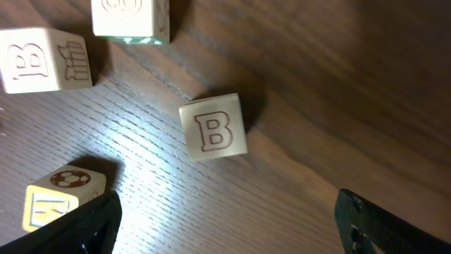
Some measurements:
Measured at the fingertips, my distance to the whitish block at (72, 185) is 4 inches.
